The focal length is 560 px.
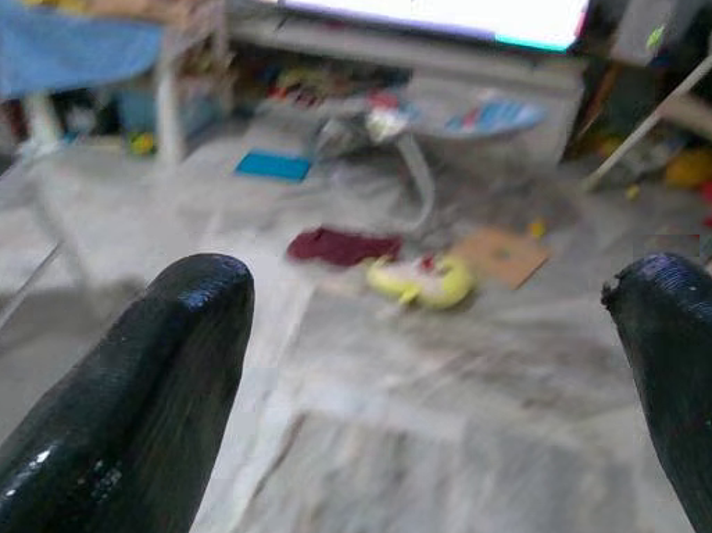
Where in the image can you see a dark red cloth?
[337, 246]

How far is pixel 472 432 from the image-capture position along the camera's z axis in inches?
39.86

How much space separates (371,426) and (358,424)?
0.023 m

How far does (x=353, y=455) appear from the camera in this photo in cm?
96.2

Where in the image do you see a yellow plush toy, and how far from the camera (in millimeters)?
(421, 282), 1239 millimeters

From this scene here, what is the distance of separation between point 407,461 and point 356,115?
93.3 centimetres

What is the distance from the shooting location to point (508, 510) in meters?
0.902

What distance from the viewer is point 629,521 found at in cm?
89.9

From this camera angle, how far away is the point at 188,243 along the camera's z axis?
1.402 m

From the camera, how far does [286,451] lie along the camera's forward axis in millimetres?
962

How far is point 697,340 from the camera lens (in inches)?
2.94

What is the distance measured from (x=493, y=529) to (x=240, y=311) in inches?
35.69

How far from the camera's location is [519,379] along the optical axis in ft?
3.679

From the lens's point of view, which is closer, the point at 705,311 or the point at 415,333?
the point at 705,311

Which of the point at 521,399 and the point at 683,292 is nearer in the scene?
the point at 683,292

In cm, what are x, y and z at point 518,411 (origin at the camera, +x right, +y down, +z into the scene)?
(30.4, 27.1, 105.6)

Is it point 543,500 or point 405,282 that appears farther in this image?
point 405,282

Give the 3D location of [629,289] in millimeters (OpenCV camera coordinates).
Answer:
(47, 4, 95)

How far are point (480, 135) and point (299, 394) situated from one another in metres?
0.690
